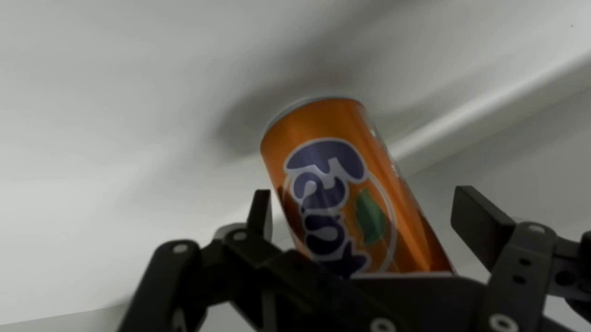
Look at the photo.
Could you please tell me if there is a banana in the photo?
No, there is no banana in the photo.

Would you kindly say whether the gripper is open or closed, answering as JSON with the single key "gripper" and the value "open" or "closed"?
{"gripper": "open"}

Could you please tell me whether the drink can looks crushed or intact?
Intact

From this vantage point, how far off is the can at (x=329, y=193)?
Close to 137 mm.

